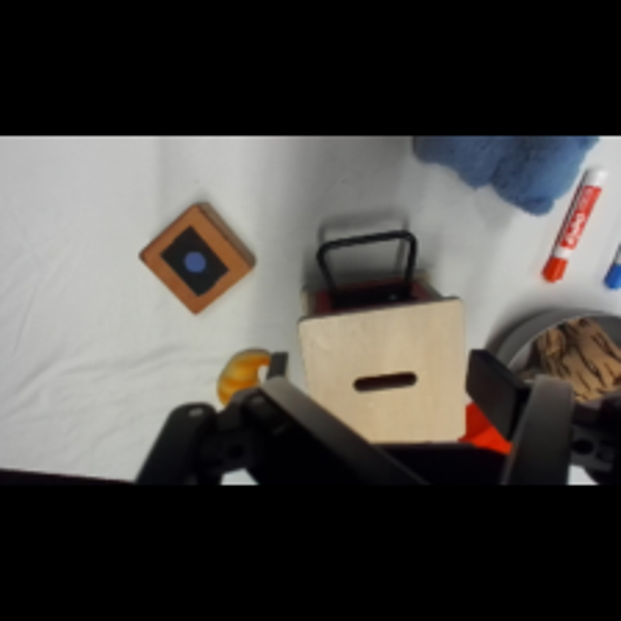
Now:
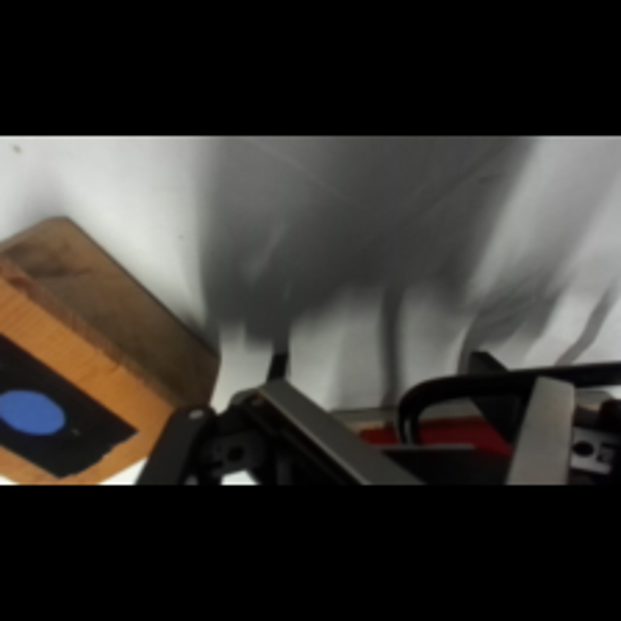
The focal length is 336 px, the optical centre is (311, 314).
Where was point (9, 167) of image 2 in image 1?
[194, 186]
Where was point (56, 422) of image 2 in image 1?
[202, 266]
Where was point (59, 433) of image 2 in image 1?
[202, 271]
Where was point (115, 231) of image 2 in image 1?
[223, 205]
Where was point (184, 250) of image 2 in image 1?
[245, 212]
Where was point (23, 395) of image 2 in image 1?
[194, 253]
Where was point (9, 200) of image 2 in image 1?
[191, 197]
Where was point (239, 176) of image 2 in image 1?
[264, 185]
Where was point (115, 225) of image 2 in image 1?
[223, 203]
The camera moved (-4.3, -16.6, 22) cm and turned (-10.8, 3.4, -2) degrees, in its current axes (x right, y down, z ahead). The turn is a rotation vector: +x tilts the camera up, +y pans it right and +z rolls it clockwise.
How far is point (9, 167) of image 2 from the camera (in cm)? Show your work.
Match in image 1: (194, 186)
Lens distortion: small
Corrected for the turn = (194, 186) rotated by (10.8, -3.4, 2) degrees = (164, 97)
Parallax in x = 164 - 9 = 155 px
Pixels from centre = 164 - 311 = -147 px
Depth = (focal length × move right - pixels from centre × move ahead) / parallax = (336 × (-4.3) - (-147) × 22) / 155 = (-1444.8 - (-3234)) / 155 = 1789.2 / 155 = 11.5 cm
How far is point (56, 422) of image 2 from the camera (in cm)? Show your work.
Match in image 1: (202, 266)
Lens distortion: small
Corrected for the turn = (202, 266) rotated by (10.8, -3.4, 2) degrees = (177, 192)
Parallax in y = 192 - 422 = -230 px
Pixels from centre = 192 - 314 = -122 px
Depth = (focal length × move down - pixels from centre × move ahead) / parallax = (336 × (-16.6) - (-122) × 22) / (-230) = (-5577.6 - (-2684)) / (-230) = -2893.6 / (-230) = 12.6 cm
